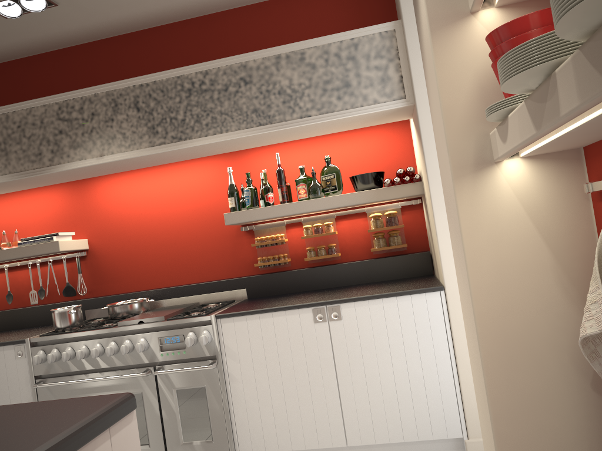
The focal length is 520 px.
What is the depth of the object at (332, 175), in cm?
371.4
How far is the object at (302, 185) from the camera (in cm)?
373.7
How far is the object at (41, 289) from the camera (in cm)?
425.6
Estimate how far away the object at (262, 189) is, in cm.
386.9
